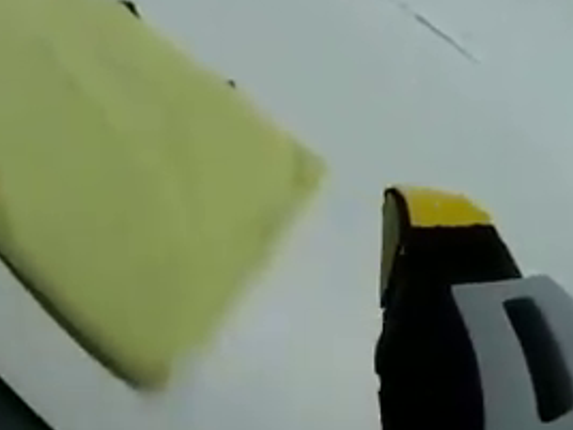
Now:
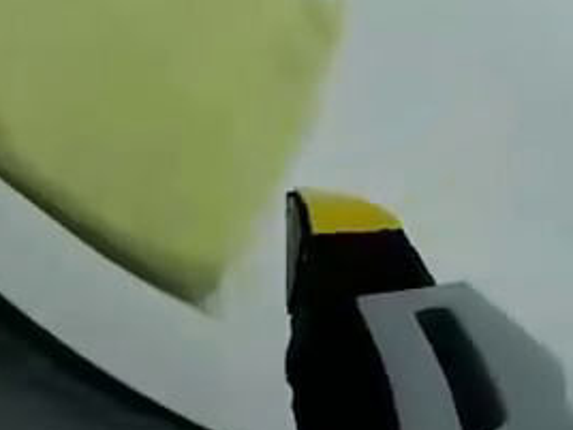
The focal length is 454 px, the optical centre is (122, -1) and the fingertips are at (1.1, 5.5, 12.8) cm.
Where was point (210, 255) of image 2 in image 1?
[159, 354]
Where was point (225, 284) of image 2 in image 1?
[169, 382]
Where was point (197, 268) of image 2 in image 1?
[147, 362]
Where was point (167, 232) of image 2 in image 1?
[129, 330]
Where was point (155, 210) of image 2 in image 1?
[117, 303]
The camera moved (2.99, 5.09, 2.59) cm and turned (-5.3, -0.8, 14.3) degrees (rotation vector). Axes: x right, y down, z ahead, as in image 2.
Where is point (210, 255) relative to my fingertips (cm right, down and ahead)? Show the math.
Match in image 1: (159, 354)
Lens distortion: too large to triangulate
Estimated depth ≈ 18.5 cm
Right of the camera ≈ 4.1 cm
Down from the camera ≈ 12.0 cm
From the fingertips = (right, down, depth) - fingertips = (4.1, 12.0, 18.5) - (1.1, 5.5, 12.8) = (3.0, 6.5, 5.7) cm
Would the fingertips close on that exact spot? no
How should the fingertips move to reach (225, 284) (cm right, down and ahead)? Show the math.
Match in image 1: (169, 382)
Lens distortion: too large to triangulate
Estimated depth ≈ 17.9 cm
Right of the camera ≈ 4.8 cm
Down from the camera ≈ 13.4 cm
From the fingertips = (right, down, depth) - fingertips = (4.8, 13.4, 17.9) - (1.1, 5.5, 12.8) = (3.7, 7.9, 5.1) cm
Would the fingertips close on that exact spot? no
